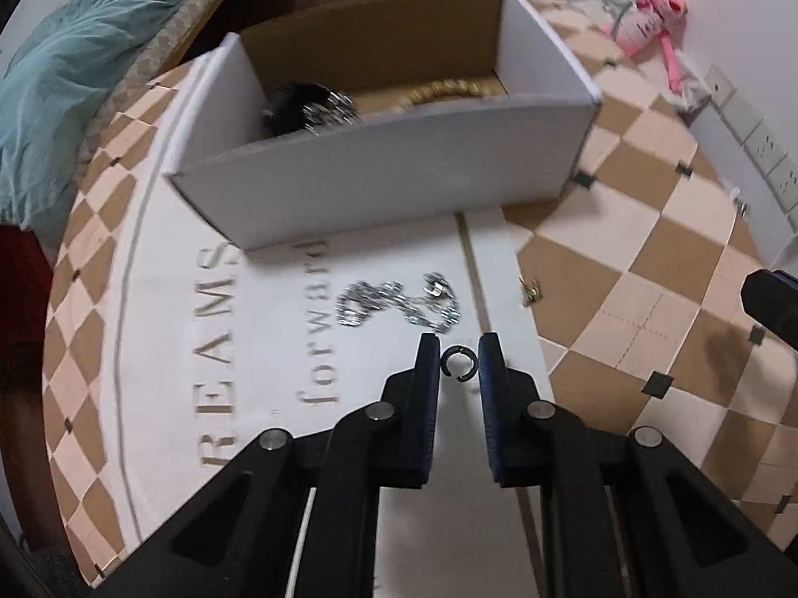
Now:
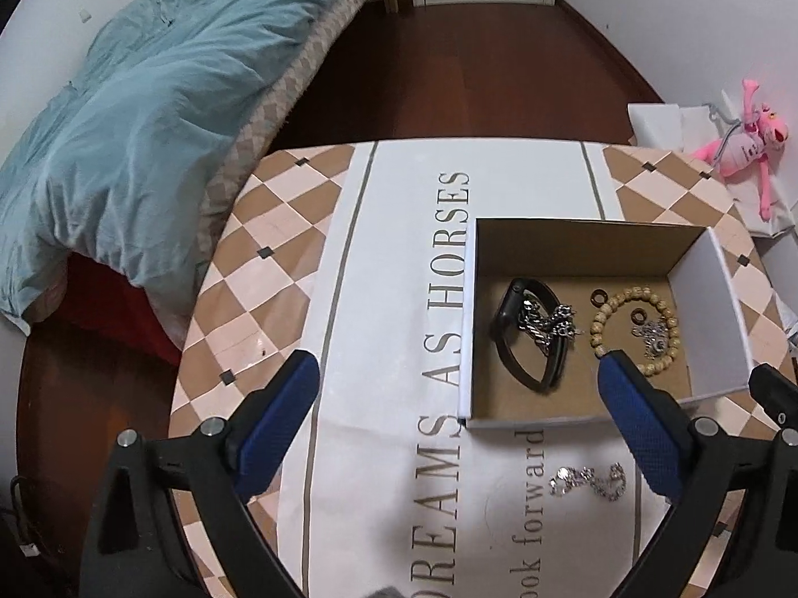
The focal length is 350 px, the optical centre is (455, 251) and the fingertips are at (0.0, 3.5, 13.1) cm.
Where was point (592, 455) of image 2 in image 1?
[398, 264]
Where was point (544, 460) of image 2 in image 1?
[328, 277]
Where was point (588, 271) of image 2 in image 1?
[394, 79]
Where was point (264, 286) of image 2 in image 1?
[110, 187]
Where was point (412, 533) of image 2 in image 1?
[194, 396]
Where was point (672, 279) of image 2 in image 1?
[498, 69]
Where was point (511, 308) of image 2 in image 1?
[279, 108]
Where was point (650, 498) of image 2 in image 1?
[510, 323]
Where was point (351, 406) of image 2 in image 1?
[151, 259]
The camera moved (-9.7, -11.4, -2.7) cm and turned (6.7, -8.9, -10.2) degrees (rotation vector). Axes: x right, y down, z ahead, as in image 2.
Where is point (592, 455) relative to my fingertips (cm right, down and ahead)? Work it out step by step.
Same point in image 1: (398, 264)
Lens distortion: too large to triangulate
Estimated depth ≈ 19.3 cm
Right of the camera ≈ 9.2 cm
Down from the camera ≈ 13.7 cm
Offset = (right, down, depth) - fingertips = (9.2, 13.7, 19.3) - (0.0, 3.5, 13.1) = (9.2, 10.2, 6.2) cm
Between the fingers? no
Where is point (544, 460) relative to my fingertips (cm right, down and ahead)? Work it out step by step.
Same point in image 1: (328, 277)
Lens distortion: too large to triangulate
Estimated depth ≈ 19.4 cm
Right of the camera ≈ 5.8 cm
Down from the camera ≈ 13.6 cm
Offset = (right, down, depth) - fingertips = (5.8, 13.6, 19.4) - (0.0, 3.5, 13.1) = (5.8, 10.1, 6.3) cm
Between the fingers? no
